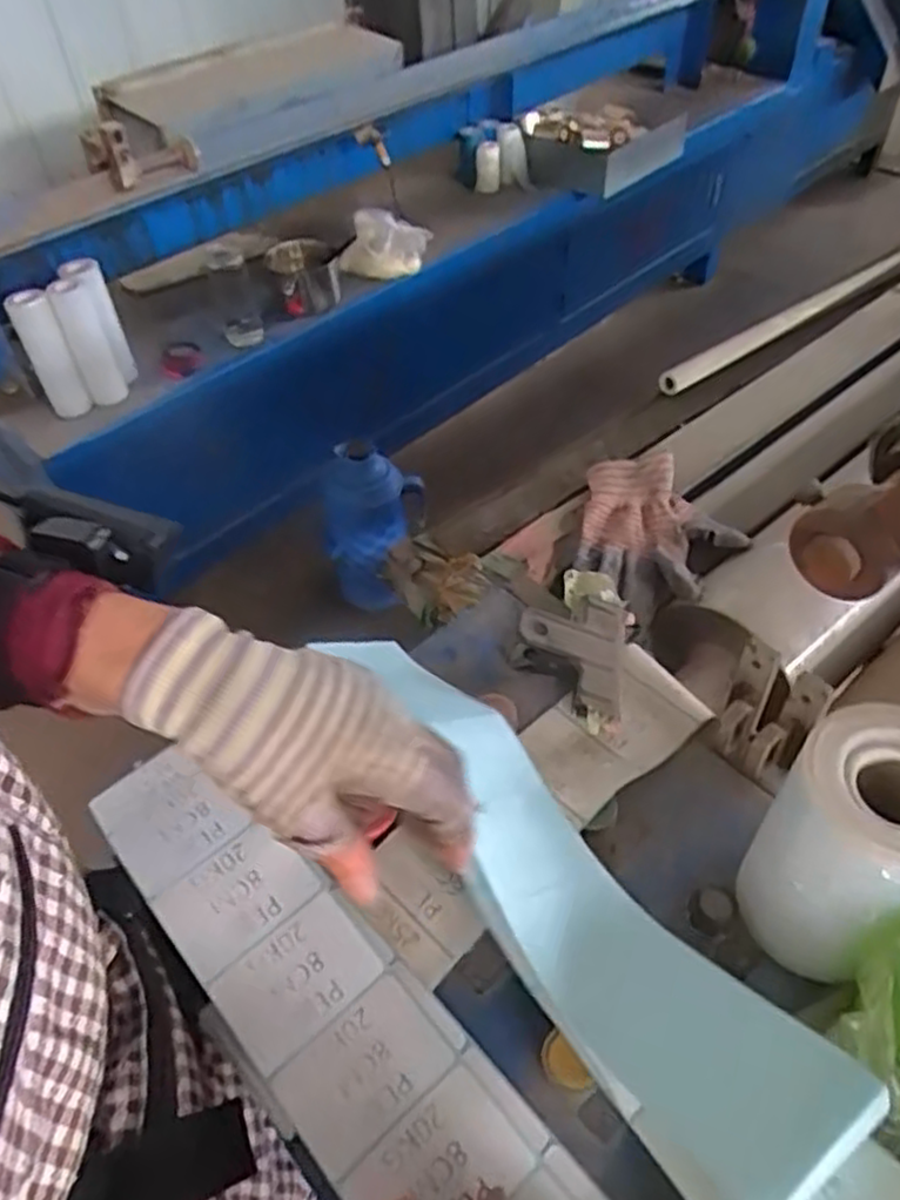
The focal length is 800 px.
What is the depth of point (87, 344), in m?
1.359
